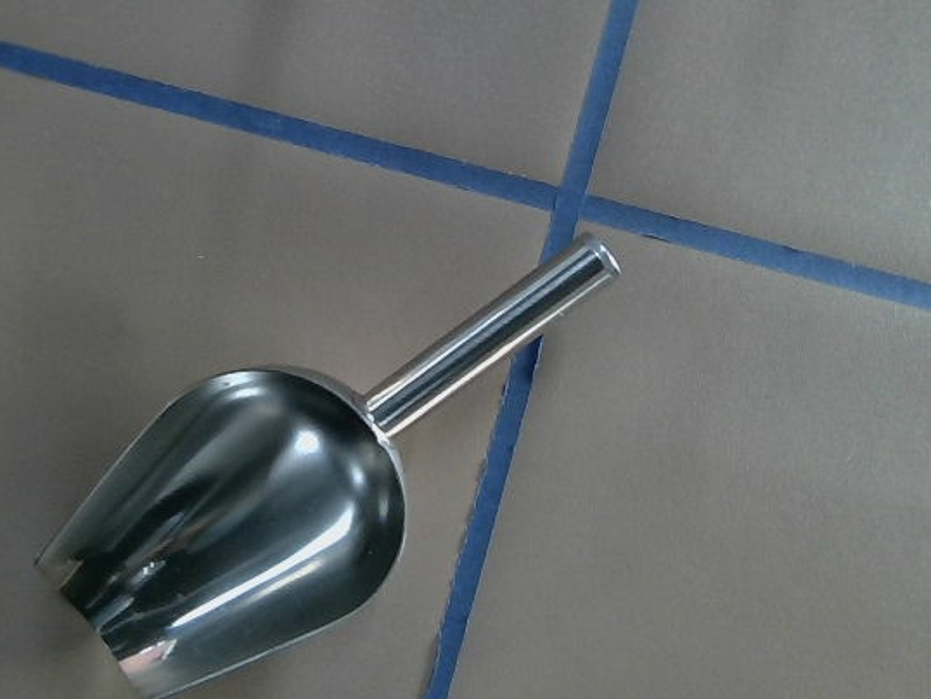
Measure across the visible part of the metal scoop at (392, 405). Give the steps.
True span: about 23.9 cm
Edges: (99, 634), (602, 243)
Span in pixels = sqrt((602 - 99)^2 + (634 - 243)^2) = 637 px
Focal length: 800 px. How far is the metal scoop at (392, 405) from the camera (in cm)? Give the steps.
Depth = focal length * true span / span in pixels = 800 * 23.9 / 637 = 30.0 cm
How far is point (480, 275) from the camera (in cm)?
31.3
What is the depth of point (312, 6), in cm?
30.8
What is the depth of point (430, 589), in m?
0.32
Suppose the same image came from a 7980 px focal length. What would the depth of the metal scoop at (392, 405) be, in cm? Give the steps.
Depth = focal length * true span / span in pixels = 7980 * 23.9 / 637 = 299.4 cm
